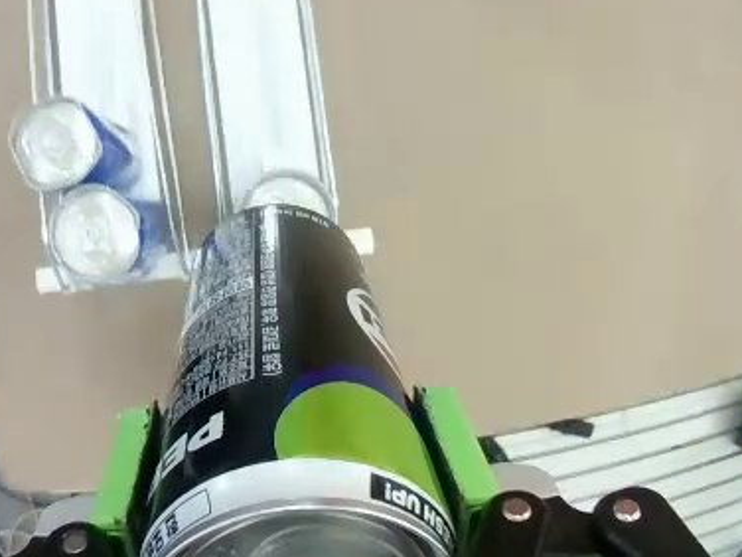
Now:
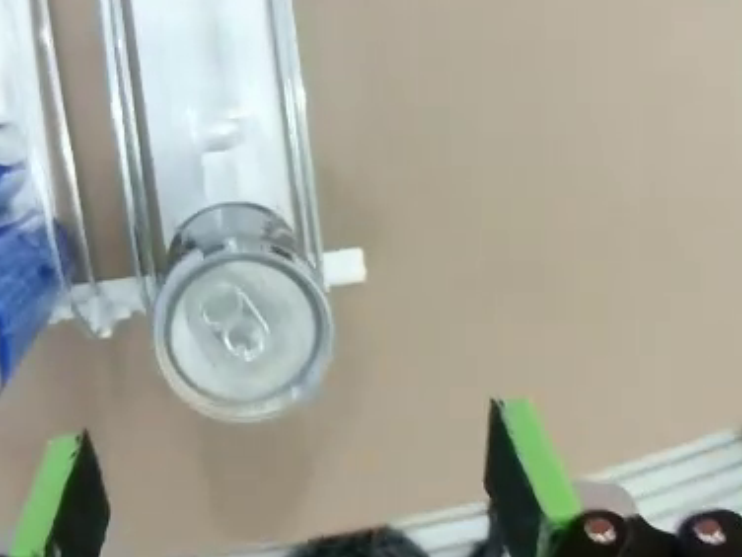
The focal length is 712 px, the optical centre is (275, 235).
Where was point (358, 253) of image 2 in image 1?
[368, 231]
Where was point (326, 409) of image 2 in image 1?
hidden
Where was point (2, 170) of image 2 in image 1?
[131, 157]
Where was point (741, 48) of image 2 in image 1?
[651, 80]
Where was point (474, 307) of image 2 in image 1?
[455, 272]
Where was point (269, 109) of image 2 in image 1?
[304, 131]
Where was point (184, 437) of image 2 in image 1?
hidden
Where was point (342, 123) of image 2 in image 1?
[354, 141]
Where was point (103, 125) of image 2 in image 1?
[193, 141]
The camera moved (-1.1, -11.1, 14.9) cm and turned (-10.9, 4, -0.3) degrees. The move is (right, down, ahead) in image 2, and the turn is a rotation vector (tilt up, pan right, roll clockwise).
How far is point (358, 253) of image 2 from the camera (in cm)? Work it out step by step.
Match in image 1: (368, 231)
Lens distortion: small
Corrected for the turn = (368, 231) rotated by (10.9, -4, 0.3) degrees = (319, 95)
Parallax in y = 95 - 253 = -158 px
Pixels from centre = 95 - 235 = -140 px
Depth = (focal length * move down - pixels from centre * move ahead) / parallax = (712 * (-11.1) - (-140) * 14.9) / (-158) = (-7903.2 - (-2086)) / (-158) = -5817.2 / (-158) = 36.8 cm
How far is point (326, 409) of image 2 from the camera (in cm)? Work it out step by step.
Match in image 1: hidden, so can't triangulate
Estimated depth ~ 38.0 cm
